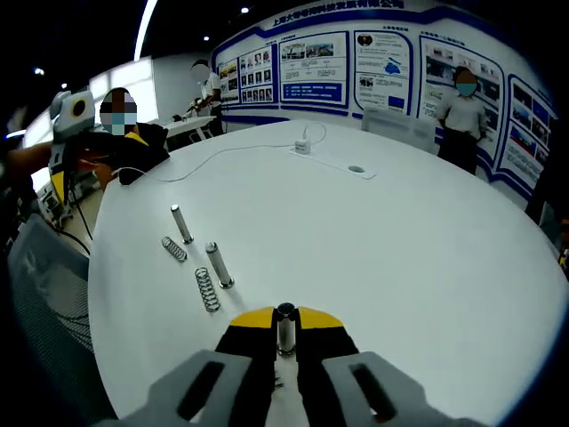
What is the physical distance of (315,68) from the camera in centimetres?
184.8

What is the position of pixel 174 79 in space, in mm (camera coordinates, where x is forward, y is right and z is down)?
(2821, -2616, -3250)

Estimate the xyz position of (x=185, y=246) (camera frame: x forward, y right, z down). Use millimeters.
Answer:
(232, -142, 37)

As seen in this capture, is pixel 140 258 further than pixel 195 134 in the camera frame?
No

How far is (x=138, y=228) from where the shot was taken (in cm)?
26.3

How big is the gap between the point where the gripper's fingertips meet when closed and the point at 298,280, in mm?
67

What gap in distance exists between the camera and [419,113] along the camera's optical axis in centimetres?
132.8

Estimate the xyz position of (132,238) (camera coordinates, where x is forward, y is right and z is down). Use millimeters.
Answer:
(241, -269, 33)

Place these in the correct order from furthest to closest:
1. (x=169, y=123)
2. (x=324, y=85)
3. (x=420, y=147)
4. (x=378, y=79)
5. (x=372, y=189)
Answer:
(x=169, y=123) → (x=324, y=85) → (x=378, y=79) → (x=420, y=147) → (x=372, y=189)

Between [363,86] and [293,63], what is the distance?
1.133m

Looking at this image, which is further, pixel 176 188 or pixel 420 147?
pixel 420 147

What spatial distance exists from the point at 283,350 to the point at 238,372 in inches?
3.93

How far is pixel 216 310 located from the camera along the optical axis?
0.161 m

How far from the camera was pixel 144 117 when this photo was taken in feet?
9.267

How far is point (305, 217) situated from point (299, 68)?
8.989ft

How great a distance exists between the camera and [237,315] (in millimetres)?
159

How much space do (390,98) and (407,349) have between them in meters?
2.188

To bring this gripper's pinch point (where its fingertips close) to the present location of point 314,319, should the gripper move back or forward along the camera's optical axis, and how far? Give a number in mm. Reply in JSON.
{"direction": "back", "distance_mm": 39}

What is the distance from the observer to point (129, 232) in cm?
25.4

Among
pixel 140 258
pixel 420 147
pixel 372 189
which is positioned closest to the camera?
pixel 140 258

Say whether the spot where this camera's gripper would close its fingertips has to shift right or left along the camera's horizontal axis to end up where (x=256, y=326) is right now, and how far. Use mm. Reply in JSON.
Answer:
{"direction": "left", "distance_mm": 19}

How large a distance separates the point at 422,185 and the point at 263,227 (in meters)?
0.401

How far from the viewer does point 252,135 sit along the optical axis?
744 mm

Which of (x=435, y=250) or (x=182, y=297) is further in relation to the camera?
(x=435, y=250)

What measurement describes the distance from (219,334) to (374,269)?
180 mm

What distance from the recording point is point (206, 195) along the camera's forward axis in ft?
1.120

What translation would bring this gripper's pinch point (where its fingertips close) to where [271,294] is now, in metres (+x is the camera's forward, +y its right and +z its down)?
(0.053, -0.020, 0.014)
